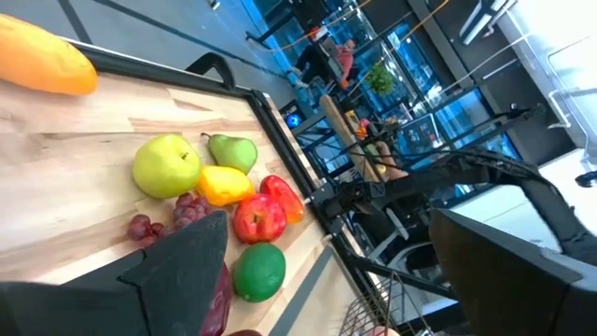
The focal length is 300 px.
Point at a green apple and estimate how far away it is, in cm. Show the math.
Position in the image: (166, 164)
Edge pixels: (166, 134), (166, 198)
Size in the image = 198 - 134 = 64 px
Actual size ≈ 7.6 cm
Depth = focal length * actual size / size in the image = 300 * 7.6 / 64 = 35.6 cm
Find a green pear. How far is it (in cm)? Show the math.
Position in the image: (233, 149)
Edge pixels: (208, 143), (256, 159)
Size in the image = sqrt((256 - 208)^2 + (159 - 143)^2) = 51 px
Actual size ≈ 8.6 cm
Depth = focal length * actual size / size in the image = 300 * 8.6 / 51 = 50.6 cm
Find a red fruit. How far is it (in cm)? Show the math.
Position in the image: (274, 187)
Edge pixels: (266, 178), (301, 219)
Size in the image = sqrt((301 - 266)^2 + (219 - 178)^2) = 54 px
Actual size ≈ 10.7 cm
Depth = focal length * actual size / size in the image = 300 * 10.7 / 54 = 59.4 cm
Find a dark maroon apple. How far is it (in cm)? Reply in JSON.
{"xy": [216, 318], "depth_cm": 29.3}
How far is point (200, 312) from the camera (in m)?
0.085
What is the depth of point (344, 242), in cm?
78.4
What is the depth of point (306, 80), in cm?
424.2
